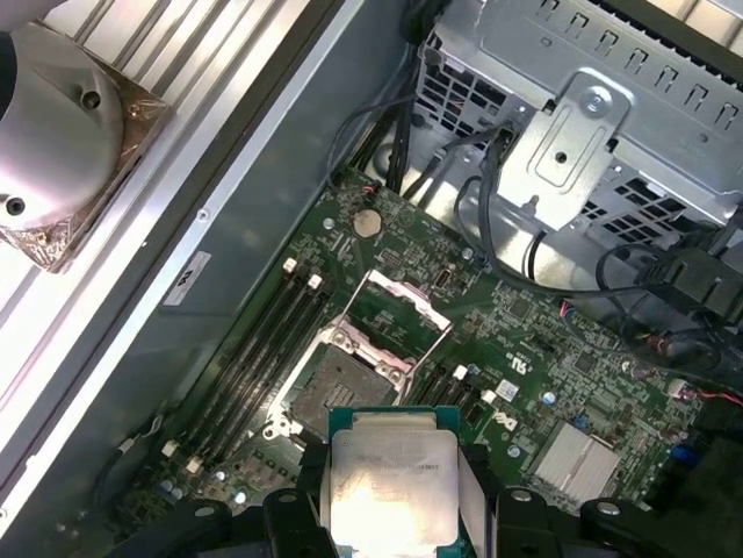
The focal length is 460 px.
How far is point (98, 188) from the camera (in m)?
0.34
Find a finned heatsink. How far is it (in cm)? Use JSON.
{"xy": [577, 462], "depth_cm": 30.8}
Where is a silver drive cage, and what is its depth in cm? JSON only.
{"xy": [581, 116], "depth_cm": 24.9}
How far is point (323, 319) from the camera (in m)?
0.32
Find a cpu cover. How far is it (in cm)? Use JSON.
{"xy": [406, 293], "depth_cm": 32.4}
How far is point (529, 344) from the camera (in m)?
0.32
